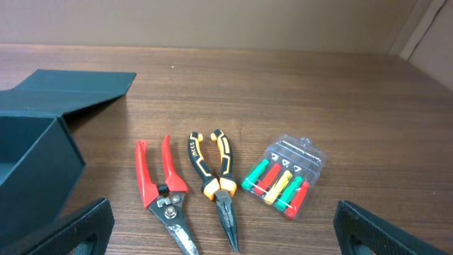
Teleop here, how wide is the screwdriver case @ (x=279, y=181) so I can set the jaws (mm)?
73 millimeters
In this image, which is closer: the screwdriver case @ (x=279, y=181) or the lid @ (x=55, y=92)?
the screwdriver case
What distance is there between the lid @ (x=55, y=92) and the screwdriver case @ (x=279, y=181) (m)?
0.410 meters
